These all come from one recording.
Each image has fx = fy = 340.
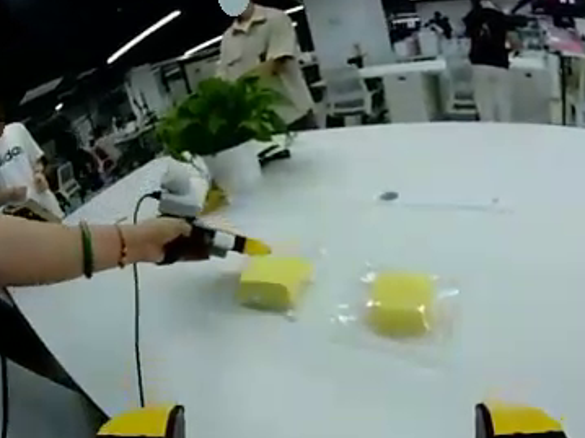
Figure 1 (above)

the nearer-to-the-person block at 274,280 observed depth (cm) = 46.0
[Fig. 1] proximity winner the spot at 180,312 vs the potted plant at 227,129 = spot at 180,312
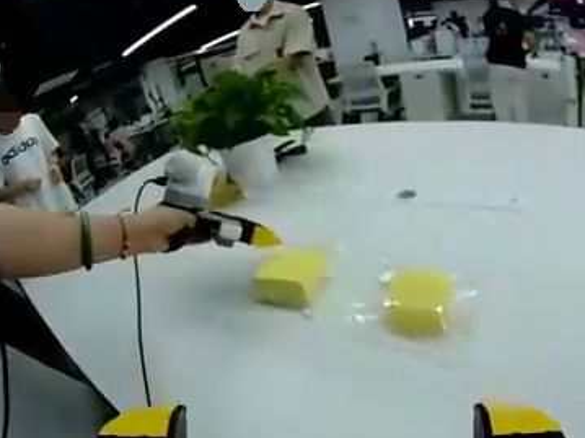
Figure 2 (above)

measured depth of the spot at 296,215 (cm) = 71.6
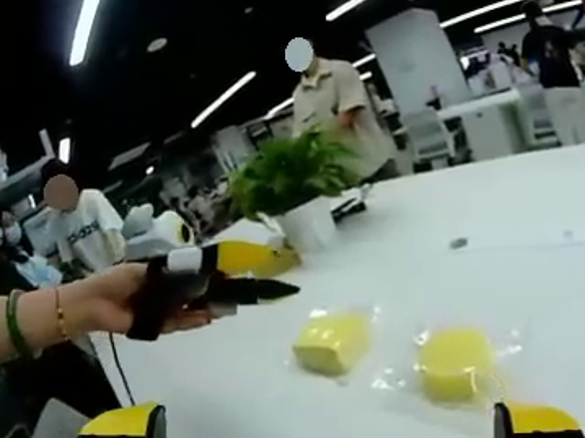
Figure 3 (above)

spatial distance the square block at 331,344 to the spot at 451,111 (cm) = 337.0
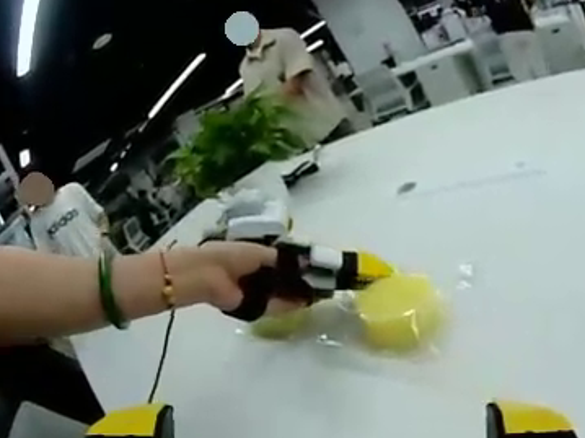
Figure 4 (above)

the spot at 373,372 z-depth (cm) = 28.7
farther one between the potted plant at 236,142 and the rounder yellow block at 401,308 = potted plant
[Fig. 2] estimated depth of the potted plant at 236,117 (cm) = 80.2
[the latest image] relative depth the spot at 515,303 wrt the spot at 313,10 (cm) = -502.7
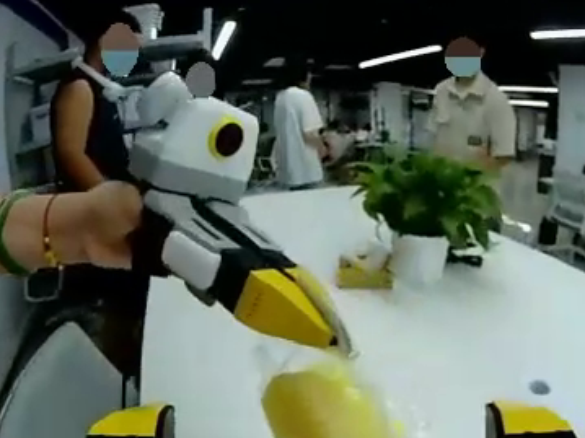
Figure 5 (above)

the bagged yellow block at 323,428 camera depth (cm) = 14.9
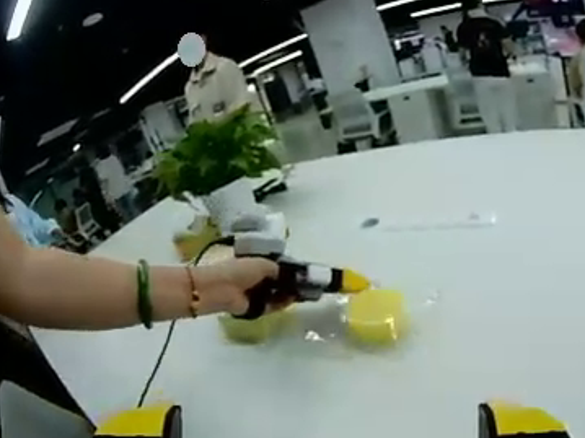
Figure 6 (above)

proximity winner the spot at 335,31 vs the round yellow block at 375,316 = round yellow block at 375,316
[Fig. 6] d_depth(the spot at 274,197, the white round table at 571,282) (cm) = 81.6
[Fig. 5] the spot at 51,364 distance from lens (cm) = 34.3
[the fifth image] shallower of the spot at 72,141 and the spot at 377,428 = spot at 377,428
